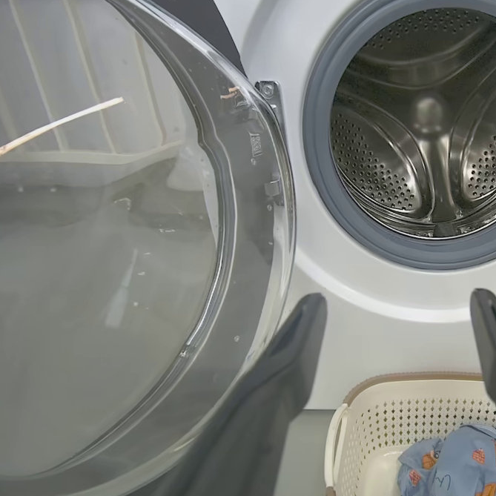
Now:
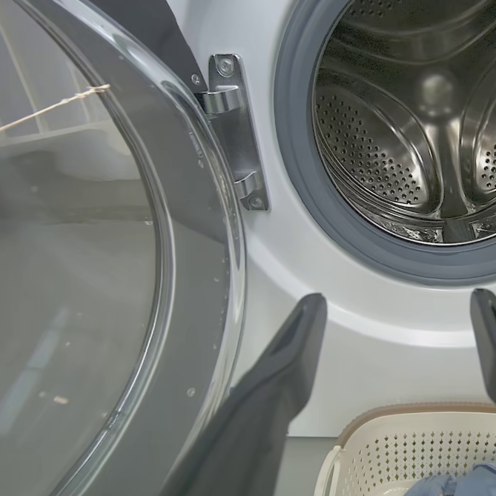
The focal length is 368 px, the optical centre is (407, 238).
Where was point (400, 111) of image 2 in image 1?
[398, 128]
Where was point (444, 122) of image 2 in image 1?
[435, 138]
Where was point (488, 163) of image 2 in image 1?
[473, 174]
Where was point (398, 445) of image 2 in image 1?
[395, 412]
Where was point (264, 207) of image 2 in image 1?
[290, 202]
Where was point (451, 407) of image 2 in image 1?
[441, 376]
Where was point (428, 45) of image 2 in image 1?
[422, 73]
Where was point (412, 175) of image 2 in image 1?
[407, 184]
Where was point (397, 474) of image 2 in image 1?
[394, 440]
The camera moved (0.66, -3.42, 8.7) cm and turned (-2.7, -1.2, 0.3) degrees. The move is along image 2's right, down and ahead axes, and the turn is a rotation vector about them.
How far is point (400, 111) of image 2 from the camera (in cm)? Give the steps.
In image 1: (398, 128)
Lens distortion: small
With the camera's turn undone = (398, 128) rotated by (2.7, 1.2, -0.3) degrees = (405, 109)
Disparity in x = 405 - 400 = 5 px, too small to triangulate
Depth by eye ≈ 62.6 cm
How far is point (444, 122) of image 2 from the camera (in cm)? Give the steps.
In image 1: (435, 138)
Lens distortion: small
With the camera's turn undone = (435, 138) rotated by (2.7, 1.2, -0.3) degrees = (443, 119)
Disparity in y = 119 - 122 = -3 px, too small to triangulate
Depth by eye ≈ 62.7 cm
